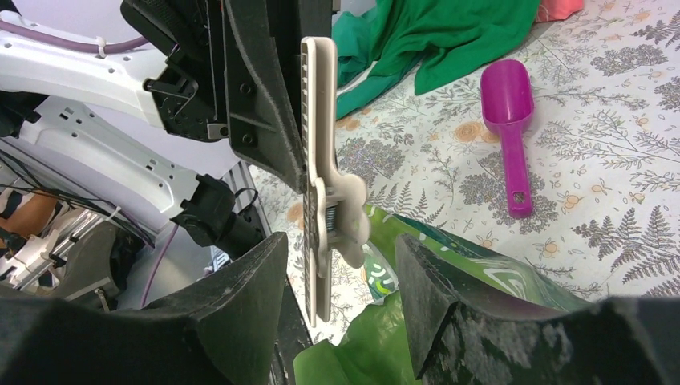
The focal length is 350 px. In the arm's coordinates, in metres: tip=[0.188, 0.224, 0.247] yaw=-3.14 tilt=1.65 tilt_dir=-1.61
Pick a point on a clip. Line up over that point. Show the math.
Clip: pixel (333, 200)
Spot straight below the gripper: (366, 263)
Gap right in the image ≈ 0.000 m
Gap up in the image ≈ 0.017 m
Image right, in the arm's axes = (cos(yaw), sin(yaw)) = (cos(-3.14), sin(-3.14)) = (-1.000, -0.002)
Image up, in the arm's axes = (-sin(yaw), cos(yaw)) = (0.002, -1.000)
Move = gap right * image right + gap up * image up = 0.000 * (-1.000, -0.002) + 0.017 * (0.002, -1.000) = (0.000, -0.017) m
Goal = tip + move = (0.188, 0.224) + (0.000, -0.017) = (0.188, 0.207) m
Length of the move = sqrt(0.000^2 + (-0.017)^2) = 0.017 m
Already lined up (within 0.02 m)? 0.017 < 0.02, so yes
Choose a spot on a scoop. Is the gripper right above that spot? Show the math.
Scoop: pixel (506, 83)
Spot straight below the gripper: (366, 263)
Gap right in the image ≈ 0.129 m
Gap up in the image ≈ 0.328 m
Image right, in the arm's axes = (cos(yaw), sin(yaw)) = (cos(-3.14), sin(-3.14)) = (-1.000, -0.002)
Image up, in the arm's axes = (-sin(yaw), cos(yaw)) = (0.002, -1.000)
Move = gap right * image right + gap up * image up = 0.129 * (-1.000, -0.002) + 0.328 * (0.002, -1.000) = (-0.128, -0.328) m
Goal = tip + move = (0.188, 0.224) + (-0.128, -0.328) = (0.060, -0.104) m
Length of the move = sqrt((-0.128)^2 + (-0.328)^2) = 0.352 m
Lined up (within 0.02 m)? 0.352 >= 0.02, so no
